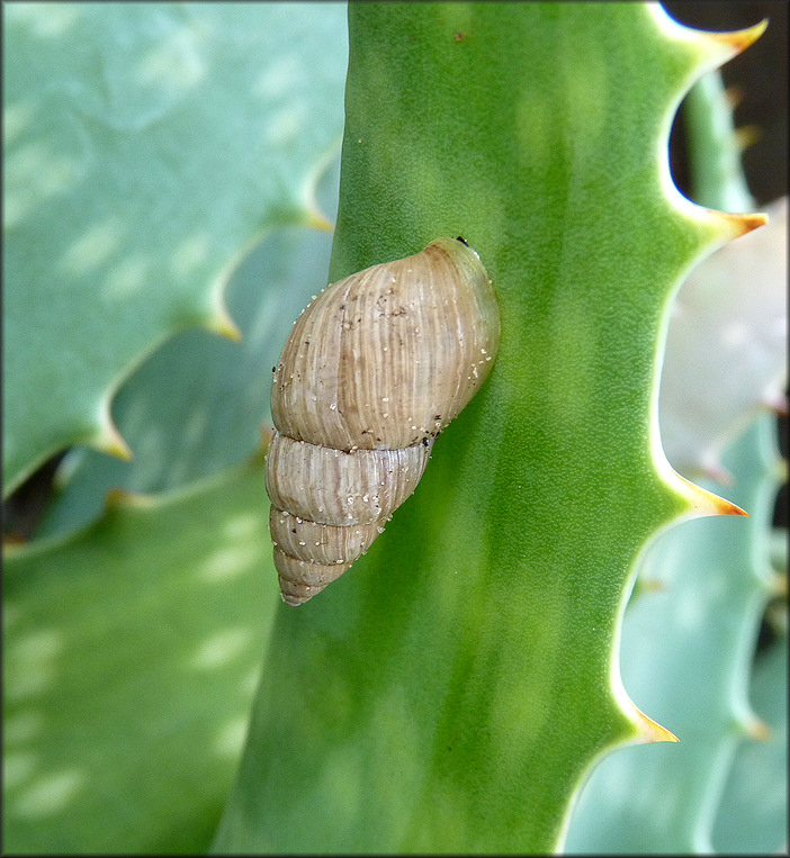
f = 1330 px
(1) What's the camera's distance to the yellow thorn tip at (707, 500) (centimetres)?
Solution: 6.5
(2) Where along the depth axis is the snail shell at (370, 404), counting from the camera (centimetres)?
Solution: 7.2
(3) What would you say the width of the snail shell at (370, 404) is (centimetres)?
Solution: 0.9
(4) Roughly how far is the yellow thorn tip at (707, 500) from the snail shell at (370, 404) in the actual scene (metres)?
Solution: 0.019
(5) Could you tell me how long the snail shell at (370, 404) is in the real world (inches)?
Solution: 0.8
